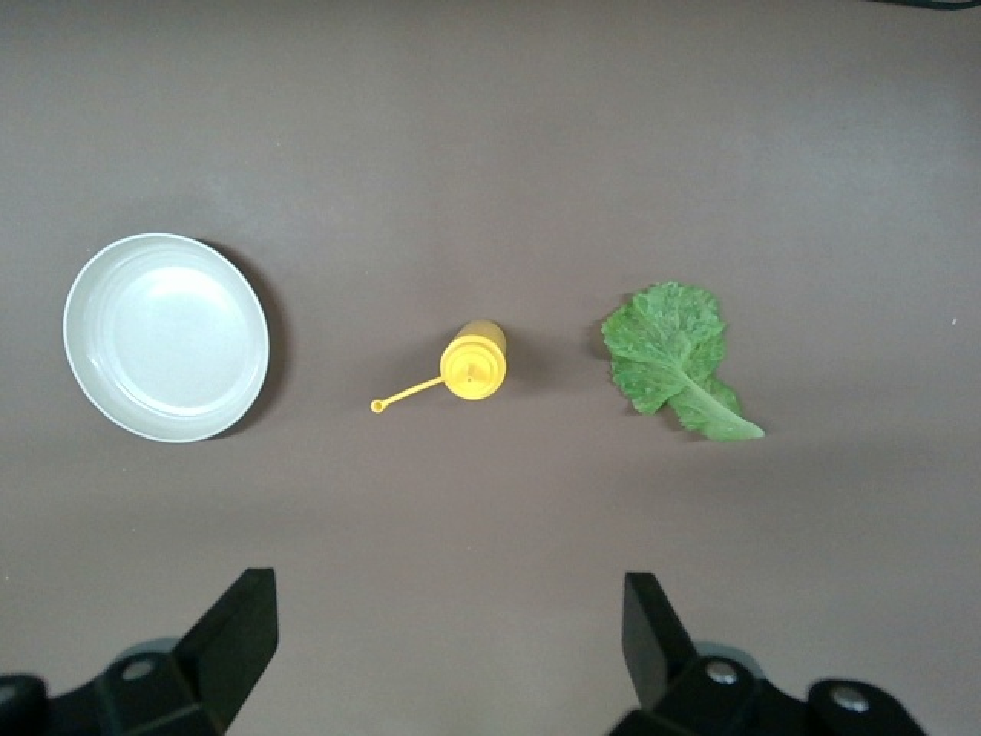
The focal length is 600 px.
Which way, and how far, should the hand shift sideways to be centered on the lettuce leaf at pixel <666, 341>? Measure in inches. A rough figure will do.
Right by 7 inches

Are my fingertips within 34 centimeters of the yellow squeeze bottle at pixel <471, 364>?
Yep

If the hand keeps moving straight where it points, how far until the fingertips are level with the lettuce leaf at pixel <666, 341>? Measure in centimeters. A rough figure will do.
About 39 centimeters

